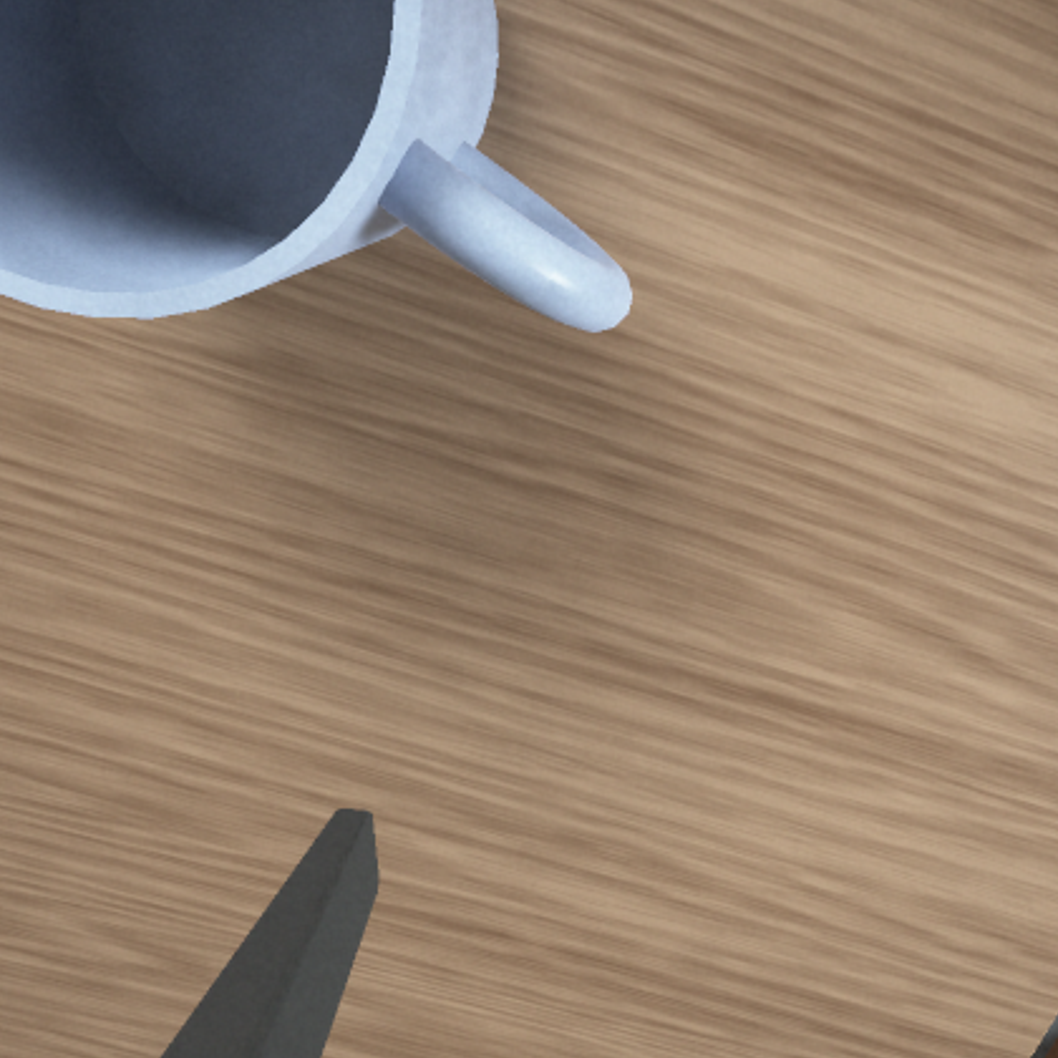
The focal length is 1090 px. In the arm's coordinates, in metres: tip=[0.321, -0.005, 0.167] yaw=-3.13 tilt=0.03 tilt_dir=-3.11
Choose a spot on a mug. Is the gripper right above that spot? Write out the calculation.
Mug: at (192, 144)
Going straight down, the gripper lands at: (675, 526)
Offset right in the image ≈ -0.091 m
Offset up in the image ≈ 0.076 m
Image right, in the arm's axes = (cos(yaw), sin(yaw)) = (cos(-3.13), sin(-3.13)) = (-1.000, -0.012)
Image up, in the arm's axes = (-sin(yaw), cos(yaw)) = (0.012, -1.000)
Move = offset right × image right + offset up × image up = -0.091 × (-1.000, -0.012) + 0.076 × (0.012, -1.000) = (0.092, -0.075) m
New position = tip + move = (0.321, -0.005) + (0.092, -0.075) = (0.413, -0.080) m
Length of the move = √(0.092² + (-0.075)²) = 0.119 m
Lined up (within 0.02 m)? 0.119 ≥ 0.02, so no
